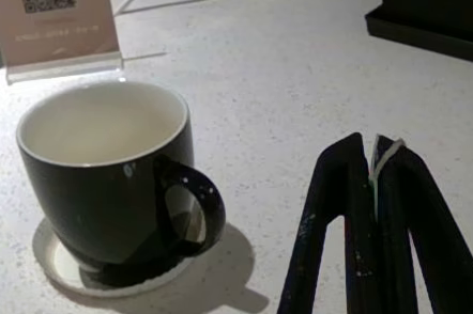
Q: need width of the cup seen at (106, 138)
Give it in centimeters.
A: 8
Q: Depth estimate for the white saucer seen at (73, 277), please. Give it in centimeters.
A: 41
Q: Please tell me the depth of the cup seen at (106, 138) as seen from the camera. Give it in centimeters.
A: 41
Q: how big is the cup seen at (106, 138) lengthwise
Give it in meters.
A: 0.12
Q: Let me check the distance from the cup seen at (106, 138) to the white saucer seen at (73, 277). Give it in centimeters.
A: 9
